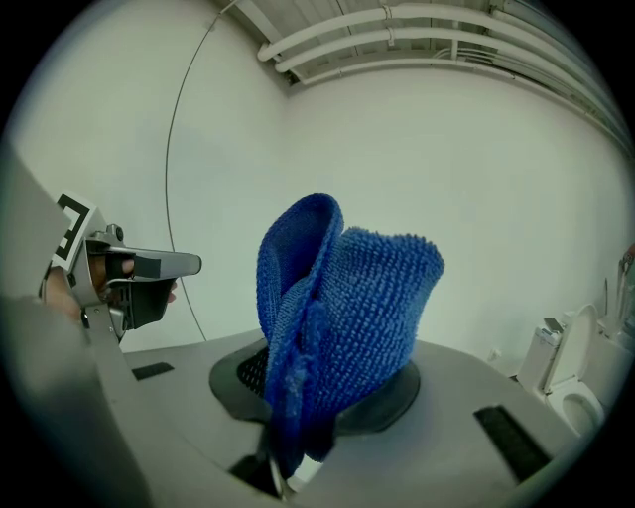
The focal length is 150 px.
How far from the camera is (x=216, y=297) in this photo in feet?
1.927

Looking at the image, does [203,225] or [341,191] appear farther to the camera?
[341,191]

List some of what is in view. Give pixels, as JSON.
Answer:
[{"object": "blue cloth", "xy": [341, 326]}]

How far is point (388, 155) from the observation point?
0.782 m

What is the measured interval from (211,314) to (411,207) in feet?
3.760

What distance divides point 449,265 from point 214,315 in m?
1.220

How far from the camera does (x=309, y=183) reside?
0.995 m

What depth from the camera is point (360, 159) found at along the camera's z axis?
2.790 feet

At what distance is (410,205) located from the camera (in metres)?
0.755

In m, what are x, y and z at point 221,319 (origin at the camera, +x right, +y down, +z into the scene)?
(-0.451, 0.321, 0.597)

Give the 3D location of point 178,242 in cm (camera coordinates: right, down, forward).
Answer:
(-51.7, -3.3, 43.5)

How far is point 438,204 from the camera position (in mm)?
690

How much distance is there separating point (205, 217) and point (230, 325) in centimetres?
52.5

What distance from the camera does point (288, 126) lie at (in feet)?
3.429

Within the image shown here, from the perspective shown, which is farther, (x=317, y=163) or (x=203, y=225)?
(x=317, y=163)

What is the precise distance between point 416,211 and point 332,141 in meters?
0.732

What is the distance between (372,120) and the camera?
31.33 inches
